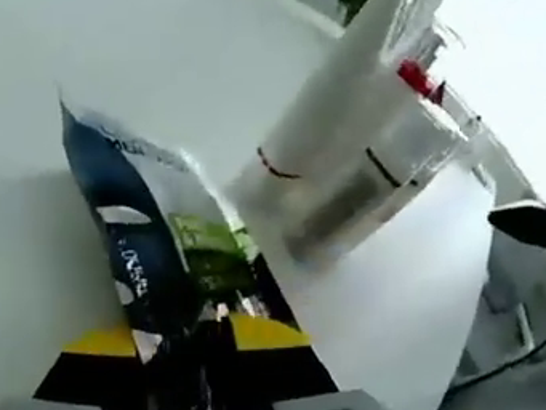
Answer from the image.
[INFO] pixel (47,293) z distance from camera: 11.0 cm
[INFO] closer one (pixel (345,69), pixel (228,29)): pixel (345,69)
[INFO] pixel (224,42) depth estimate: 39.7 cm
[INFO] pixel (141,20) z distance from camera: 31.0 cm
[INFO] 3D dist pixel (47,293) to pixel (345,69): 17.2 cm
